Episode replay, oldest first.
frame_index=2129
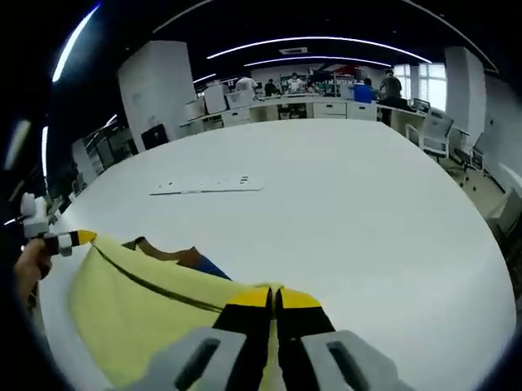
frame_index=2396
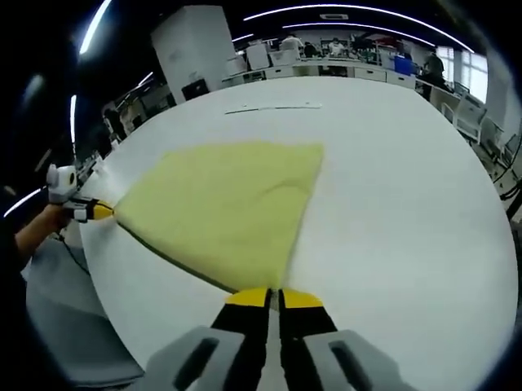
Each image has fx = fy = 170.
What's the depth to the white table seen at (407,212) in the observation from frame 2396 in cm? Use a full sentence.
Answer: Relative to the camera, the white table seen at (407,212) in the observation from frame 2396 sits at a depth of 14.2 centimeters.
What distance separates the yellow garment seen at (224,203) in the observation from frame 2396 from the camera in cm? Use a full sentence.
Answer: The z-distance from the camera to the yellow garment seen at (224,203) in the observation from frame 2396 is 18.7 centimeters.
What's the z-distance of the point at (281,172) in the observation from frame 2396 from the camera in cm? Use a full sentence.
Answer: In camera coordinates, the point at (281,172) in the observation from frame 2396 has a depth of 20.2 centimeters.
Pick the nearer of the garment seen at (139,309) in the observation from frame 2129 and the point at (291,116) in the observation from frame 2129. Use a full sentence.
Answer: Of the two, the garment seen at (139,309) in the observation from frame 2129 and the point at (291,116) in the observation from frame 2129, the one nearest the camera is the garment seen at (139,309) in the observation from frame 2129.
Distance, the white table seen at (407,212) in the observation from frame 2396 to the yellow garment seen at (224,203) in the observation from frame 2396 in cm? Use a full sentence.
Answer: The segment joining the white table seen at (407,212) in the observation from frame 2396 and the yellow garment seen at (224,203) in the observation from frame 2396 has a length of 20.5 centimeters.
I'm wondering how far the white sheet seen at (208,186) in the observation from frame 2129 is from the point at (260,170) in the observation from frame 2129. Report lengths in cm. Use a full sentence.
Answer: Measured in 3D, the distance from the point at (260,170) in the observation from frame 2129 to the white sheet seen at (208,186) in the observation from frame 2129 is 10.9 centimeters.
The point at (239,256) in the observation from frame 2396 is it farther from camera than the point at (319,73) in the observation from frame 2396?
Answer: no
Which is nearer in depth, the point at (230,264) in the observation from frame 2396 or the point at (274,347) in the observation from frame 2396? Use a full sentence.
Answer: Between the point at (230,264) in the observation from frame 2396 and the point at (274,347) in the observation from frame 2396, the one closer to the camera is the point at (274,347) in the observation from frame 2396.
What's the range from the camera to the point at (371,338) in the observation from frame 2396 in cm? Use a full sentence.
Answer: The camera's distance to the point at (371,338) in the observation from frame 2396 comes out to 8.4 centimeters.
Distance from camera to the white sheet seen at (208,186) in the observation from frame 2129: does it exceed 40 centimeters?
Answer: no
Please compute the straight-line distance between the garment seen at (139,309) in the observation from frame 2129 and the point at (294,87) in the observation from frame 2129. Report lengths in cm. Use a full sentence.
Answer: As the crow flies, the garment seen at (139,309) in the observation from frame 2129 to the point at (294,87) in the observation from frame 2129 is 611.6 centimeters.
